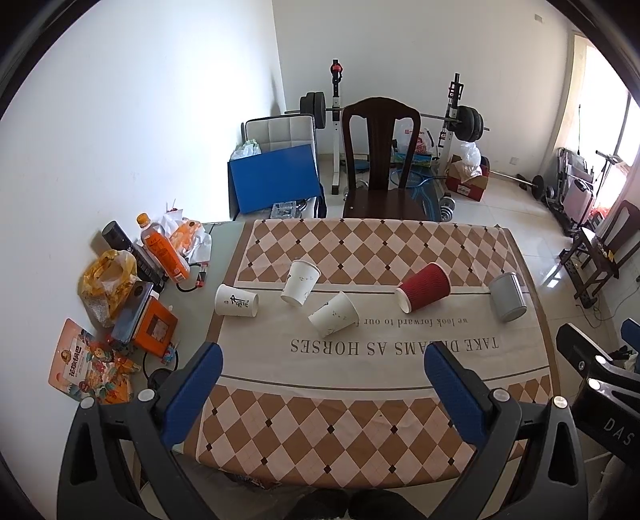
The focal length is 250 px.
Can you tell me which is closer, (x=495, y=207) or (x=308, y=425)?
(x=308, y=425)

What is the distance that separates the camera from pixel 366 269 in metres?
0.607

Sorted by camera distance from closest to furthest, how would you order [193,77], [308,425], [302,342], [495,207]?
1. [308,425]
2. [302,342]
3. [193,77]
4. [495,207]

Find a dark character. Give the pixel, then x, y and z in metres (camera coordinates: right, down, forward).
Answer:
(236,300), at (-0.184, 0.063, 0.508)

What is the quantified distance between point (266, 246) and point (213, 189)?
53.9 centimetres

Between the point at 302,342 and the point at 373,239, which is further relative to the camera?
the point at 373,239

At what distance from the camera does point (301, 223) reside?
72.1cm

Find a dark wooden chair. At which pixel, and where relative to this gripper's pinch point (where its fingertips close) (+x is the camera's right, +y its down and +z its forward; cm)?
[380,159], offset (31.8, -63.7, 107.7)

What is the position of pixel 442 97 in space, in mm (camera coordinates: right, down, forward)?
(1102, -1586, 1632)

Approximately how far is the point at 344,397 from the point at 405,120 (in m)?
2.121

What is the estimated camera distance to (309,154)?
1175 mm

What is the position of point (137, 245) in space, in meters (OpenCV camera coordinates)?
(-0.495, -0.069, 0.525)

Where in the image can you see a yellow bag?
(104, 280)

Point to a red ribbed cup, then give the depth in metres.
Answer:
(425, 293), 0.485 metres

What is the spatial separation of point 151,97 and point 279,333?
0.790 metres

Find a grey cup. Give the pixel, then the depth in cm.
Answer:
[507,297], 45.5 cm

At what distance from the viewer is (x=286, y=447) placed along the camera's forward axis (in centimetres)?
37.1

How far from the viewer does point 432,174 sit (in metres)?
1.810

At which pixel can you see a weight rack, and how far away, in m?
[456,116], 1.506 m

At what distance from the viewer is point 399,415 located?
1.299ft

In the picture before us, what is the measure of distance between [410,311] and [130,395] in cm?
69.6

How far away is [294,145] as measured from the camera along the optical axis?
1.241 metres

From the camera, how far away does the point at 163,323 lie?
1.603 ft
